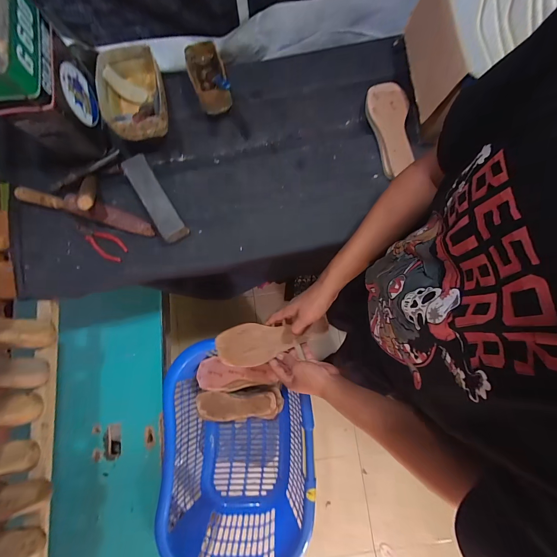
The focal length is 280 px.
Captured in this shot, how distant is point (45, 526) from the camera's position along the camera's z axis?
21.02 inches

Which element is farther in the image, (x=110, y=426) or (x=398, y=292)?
(x=110, y=426)

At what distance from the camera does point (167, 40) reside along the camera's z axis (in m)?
0.706

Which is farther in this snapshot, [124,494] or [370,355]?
[124,494]

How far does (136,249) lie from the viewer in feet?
1.939

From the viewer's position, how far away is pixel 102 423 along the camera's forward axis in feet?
2.611

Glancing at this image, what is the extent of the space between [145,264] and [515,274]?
583 millimetres

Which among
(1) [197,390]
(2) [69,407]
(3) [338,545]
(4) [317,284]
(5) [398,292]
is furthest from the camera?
(3) [338,545]

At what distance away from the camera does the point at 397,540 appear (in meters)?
1.275

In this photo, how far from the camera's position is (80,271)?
0.588 m

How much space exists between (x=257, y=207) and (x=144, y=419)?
2.194 ft

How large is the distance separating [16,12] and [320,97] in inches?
21.18

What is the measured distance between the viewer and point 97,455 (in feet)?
2.524

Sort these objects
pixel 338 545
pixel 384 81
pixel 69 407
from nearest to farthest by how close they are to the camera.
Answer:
pixel 384 81 → pixel 69 407 → pixel 338 545

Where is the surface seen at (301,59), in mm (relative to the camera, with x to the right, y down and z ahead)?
(52, -502, 649)

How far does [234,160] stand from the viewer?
0.630 meters

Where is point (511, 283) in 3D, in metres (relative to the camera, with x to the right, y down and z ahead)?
(0.176, 0.004, 0.214)

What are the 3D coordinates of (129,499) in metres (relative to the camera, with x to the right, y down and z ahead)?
(-0.411, 0.612, 0.783)

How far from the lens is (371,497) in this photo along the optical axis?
1325mm

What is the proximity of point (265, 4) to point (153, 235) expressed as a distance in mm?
643

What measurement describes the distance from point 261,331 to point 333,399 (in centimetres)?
19.6

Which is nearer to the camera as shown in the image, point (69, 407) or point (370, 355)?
point (370, 355)

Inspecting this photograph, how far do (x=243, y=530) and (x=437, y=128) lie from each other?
3.806 ft
